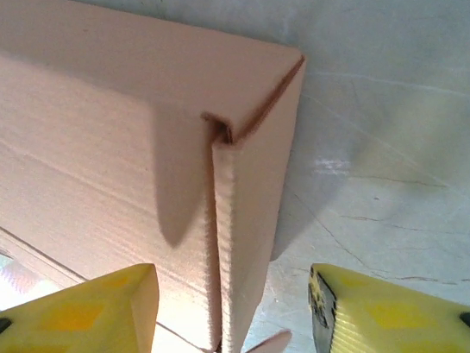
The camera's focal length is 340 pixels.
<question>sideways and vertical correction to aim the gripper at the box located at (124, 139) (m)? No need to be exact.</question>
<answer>0.03 m left; 0.04 m up</answer>
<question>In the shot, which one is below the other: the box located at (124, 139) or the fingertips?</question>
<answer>the fingertips</answer>
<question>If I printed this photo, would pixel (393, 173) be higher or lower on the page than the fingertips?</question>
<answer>higher</answer>
